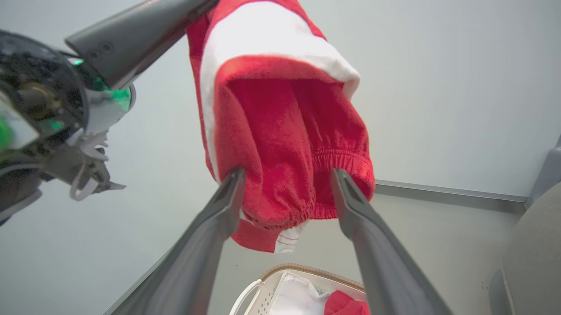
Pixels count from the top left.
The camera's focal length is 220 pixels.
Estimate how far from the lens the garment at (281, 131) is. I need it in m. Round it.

0.13 m

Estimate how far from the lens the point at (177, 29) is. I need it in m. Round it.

0.11 m

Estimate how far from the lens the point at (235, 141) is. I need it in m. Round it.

0.11 m

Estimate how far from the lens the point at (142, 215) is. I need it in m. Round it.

0.57 m

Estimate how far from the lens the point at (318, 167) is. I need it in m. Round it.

0.14 m

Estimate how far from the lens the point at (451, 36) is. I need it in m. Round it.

0.45 m

